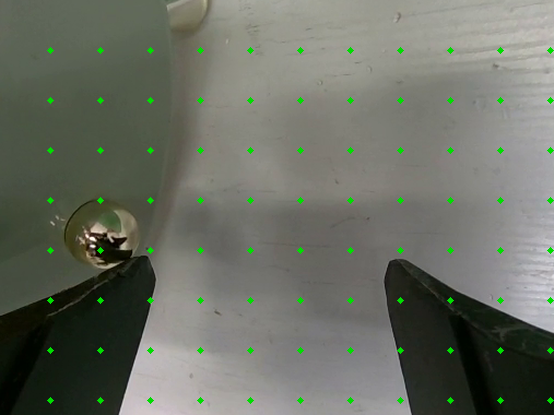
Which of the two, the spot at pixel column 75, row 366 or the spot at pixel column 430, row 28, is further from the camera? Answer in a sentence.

Between the spot at pixel column 430, row 28 and the spot at pixel column 75, row 366, the one that lies farther from the camera is the spot at pixel column 430, row 28.

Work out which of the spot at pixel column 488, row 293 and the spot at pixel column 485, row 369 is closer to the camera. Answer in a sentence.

In this photo, of the spot at pixel column 488, row 293 and the spot at pixel column 485, row 369, the one closer to the camera is the spot at pixel column 485, row 369.

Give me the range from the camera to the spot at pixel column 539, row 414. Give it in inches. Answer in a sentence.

In this image, the depth of the spot at pixel column 539, row 414 is roughly 2.3 inches.

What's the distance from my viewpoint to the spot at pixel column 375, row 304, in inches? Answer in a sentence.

The camera is separated from the spot at pixel column 375, row 304 by 6.7 inches.

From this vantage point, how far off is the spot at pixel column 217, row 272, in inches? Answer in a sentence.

The spot at pixel column 217, row 272 lies at roughly 7.8 inches from the camera.

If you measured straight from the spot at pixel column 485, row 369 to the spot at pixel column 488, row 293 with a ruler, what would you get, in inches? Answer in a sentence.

The distance separating the spot at pixel column 485, row 369 and the spot at pixel column 488, row 293 is roughly 3.4 inches.

